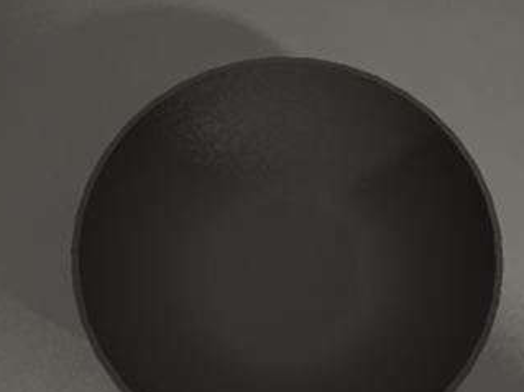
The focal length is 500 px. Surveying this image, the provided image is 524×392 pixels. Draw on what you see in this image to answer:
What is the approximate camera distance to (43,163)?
28.2 cm

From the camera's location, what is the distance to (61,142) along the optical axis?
287 millimetres

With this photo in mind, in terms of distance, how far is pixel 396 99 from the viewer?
0.241m

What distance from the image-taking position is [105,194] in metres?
0.230

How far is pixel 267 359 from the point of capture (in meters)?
0.228

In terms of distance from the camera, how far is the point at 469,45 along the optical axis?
30.8cm

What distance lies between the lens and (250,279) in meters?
0.247

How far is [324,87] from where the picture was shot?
0.833ft
